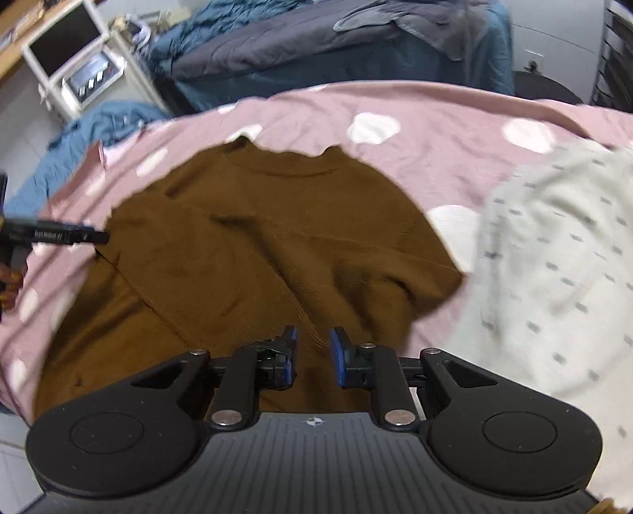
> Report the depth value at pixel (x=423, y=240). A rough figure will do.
22 centimetres
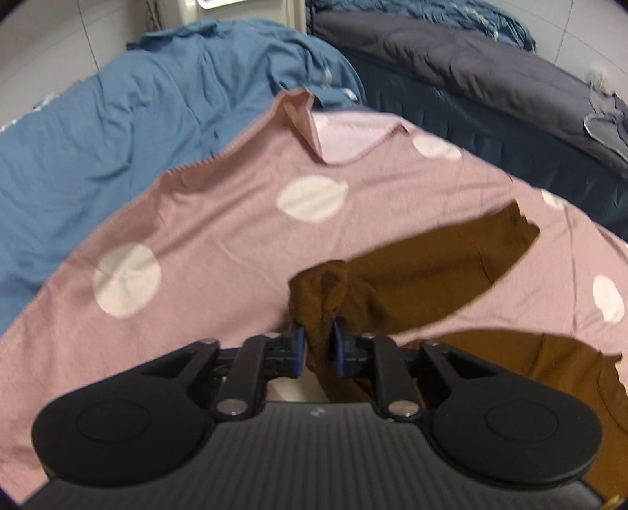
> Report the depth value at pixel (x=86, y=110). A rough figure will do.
25 centimetres
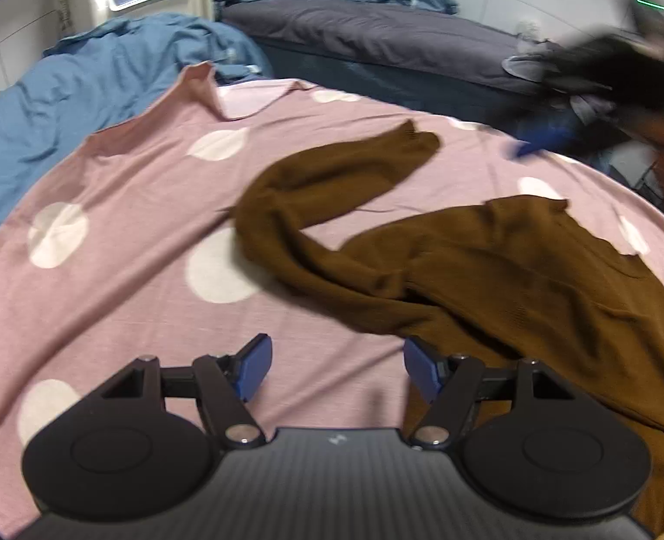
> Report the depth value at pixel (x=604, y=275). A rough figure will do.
27 centimetres
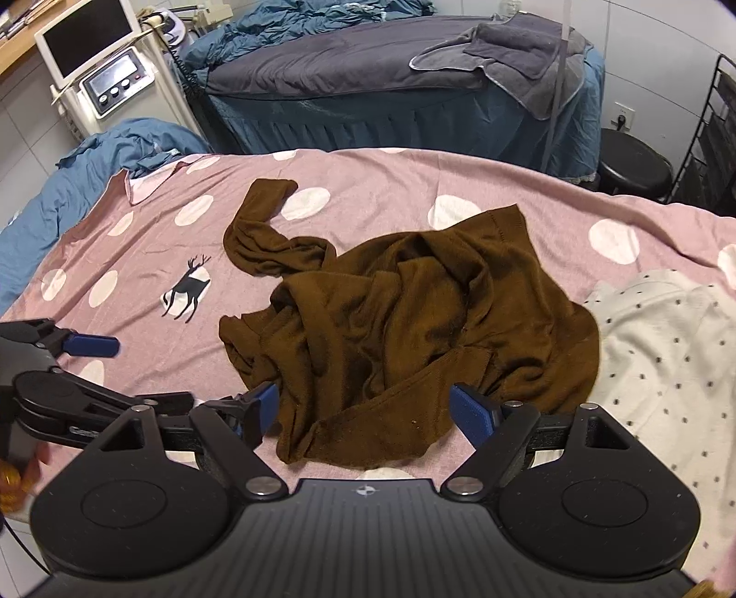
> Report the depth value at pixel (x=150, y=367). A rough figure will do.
34 centimetres
